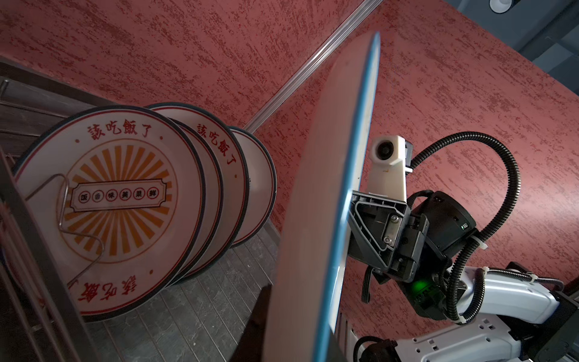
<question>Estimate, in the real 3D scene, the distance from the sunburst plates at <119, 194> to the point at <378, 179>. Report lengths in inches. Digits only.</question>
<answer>10.9</answer>
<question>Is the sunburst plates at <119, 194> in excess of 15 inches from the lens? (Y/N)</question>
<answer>N</answer>
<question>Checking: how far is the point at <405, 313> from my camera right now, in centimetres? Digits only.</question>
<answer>66.3</answer>
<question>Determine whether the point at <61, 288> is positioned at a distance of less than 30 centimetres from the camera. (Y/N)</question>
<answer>Y</answer>
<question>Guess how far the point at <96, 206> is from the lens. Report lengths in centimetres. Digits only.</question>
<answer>19.3</answer>
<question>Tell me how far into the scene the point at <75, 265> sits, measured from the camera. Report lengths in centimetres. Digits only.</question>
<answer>18.1</answer>
